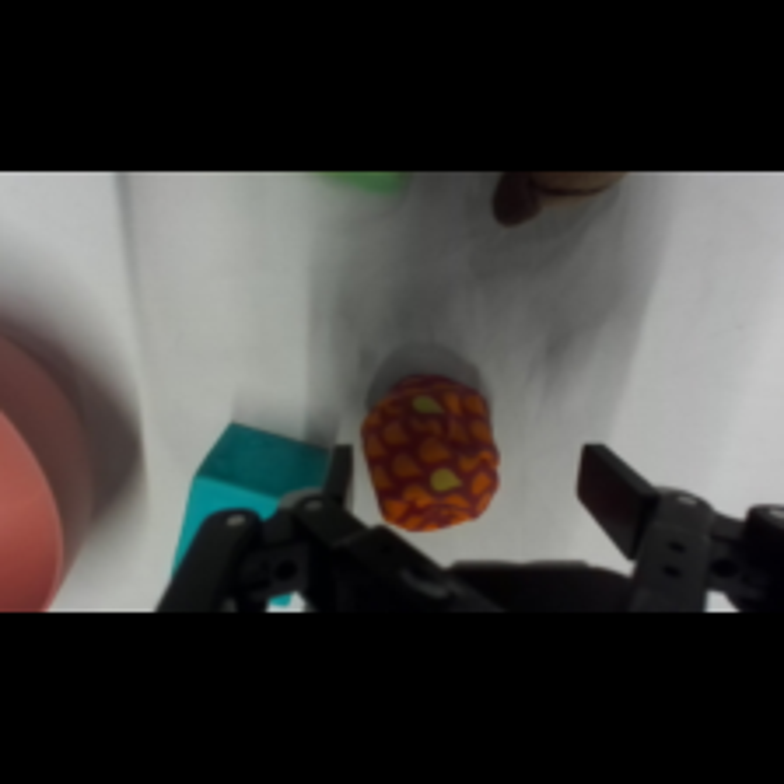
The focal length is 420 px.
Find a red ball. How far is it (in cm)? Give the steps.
Location: (432, 453)
Edges: (370, 464), (490, 438)
Size in pixels = sqrt((490 - 370)^2 + (464 - 438)^2) = 123 px
True size: about 5.2 cm
Depth = focal length * true size / size in pixels = 420 * 5.2 / 123 = 17.8 cm
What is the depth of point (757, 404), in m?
0.220
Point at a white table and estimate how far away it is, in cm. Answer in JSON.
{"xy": [246, 299], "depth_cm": 19.5}
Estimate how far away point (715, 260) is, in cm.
19.5
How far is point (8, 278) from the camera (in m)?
0.190
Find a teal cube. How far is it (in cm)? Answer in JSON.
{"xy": [257, 474], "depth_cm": 18.4}
